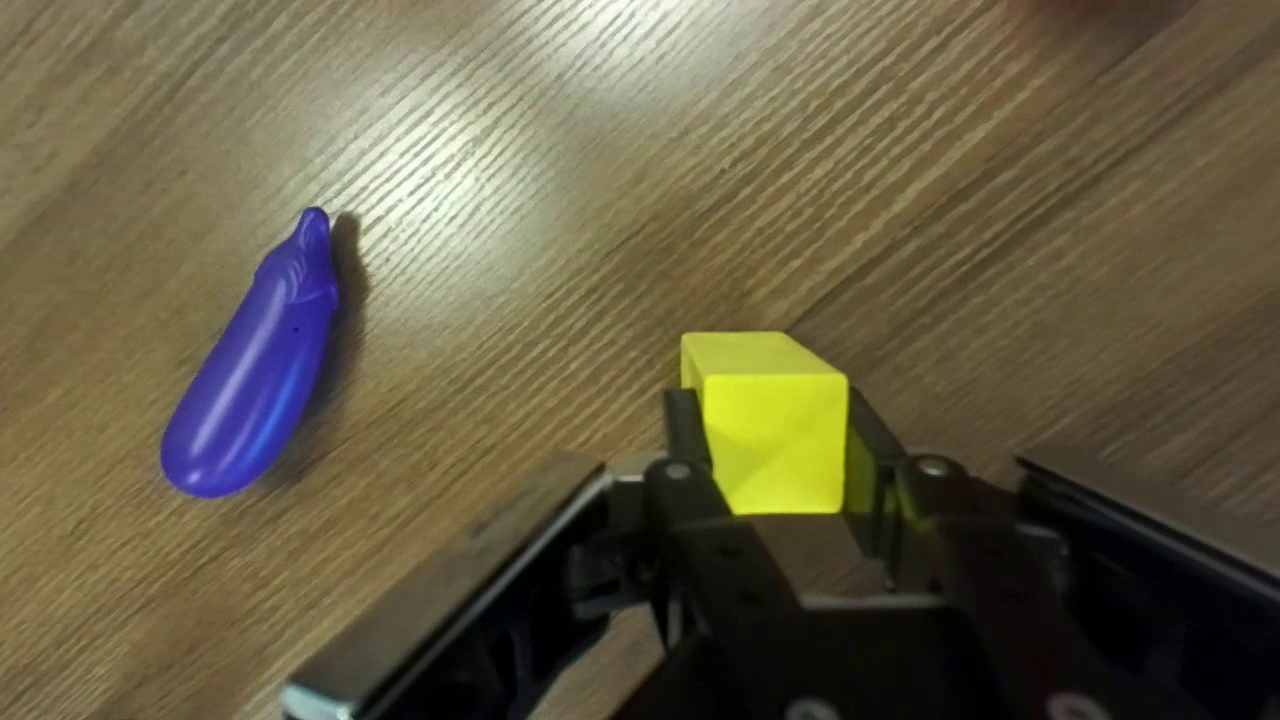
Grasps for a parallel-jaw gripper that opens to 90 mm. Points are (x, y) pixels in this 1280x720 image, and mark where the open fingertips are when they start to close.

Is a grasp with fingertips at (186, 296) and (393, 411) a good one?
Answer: Yes

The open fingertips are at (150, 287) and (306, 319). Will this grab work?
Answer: No

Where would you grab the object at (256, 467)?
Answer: [[218, 308], [364, 397]]

